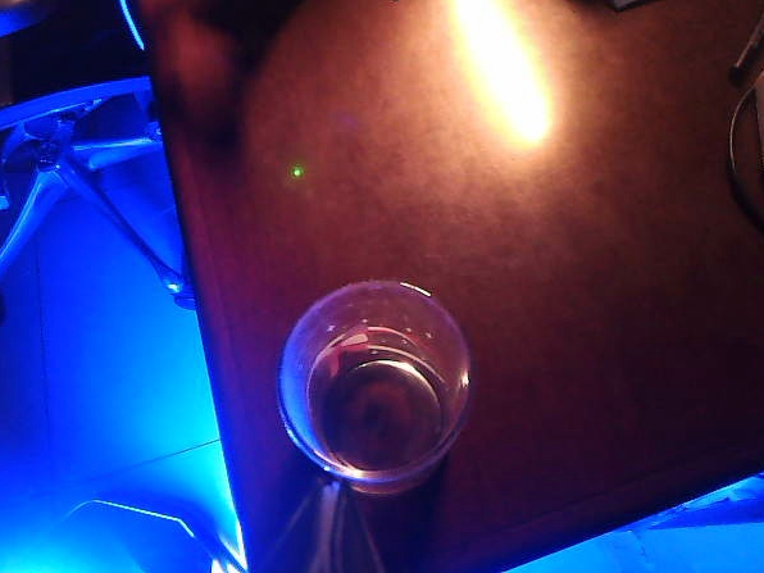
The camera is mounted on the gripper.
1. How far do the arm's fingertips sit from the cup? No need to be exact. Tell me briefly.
roughly 23 centimetres
